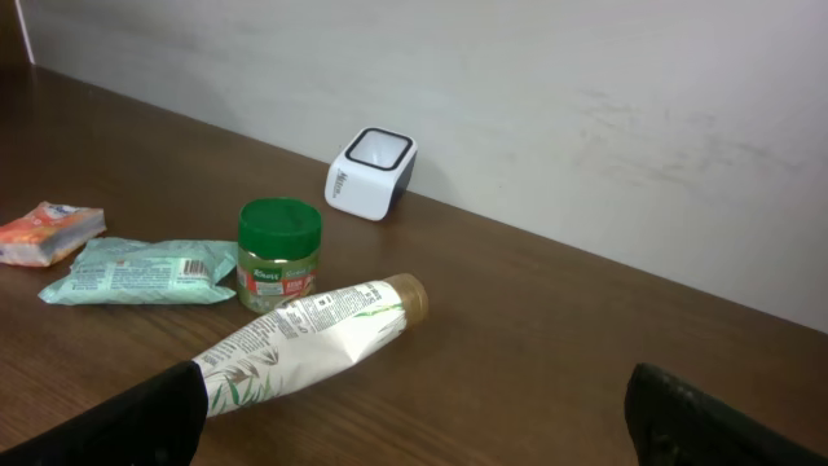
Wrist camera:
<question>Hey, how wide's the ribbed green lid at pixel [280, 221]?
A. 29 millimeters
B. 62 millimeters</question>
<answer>B.</answer>
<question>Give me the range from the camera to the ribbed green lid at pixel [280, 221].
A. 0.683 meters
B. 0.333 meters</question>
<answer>B.</answer>
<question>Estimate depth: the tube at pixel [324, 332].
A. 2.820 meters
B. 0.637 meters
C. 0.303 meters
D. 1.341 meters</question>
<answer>C.</answer>
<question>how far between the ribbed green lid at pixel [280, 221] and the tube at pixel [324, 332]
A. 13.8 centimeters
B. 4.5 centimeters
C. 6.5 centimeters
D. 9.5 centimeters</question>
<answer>D.</answer>
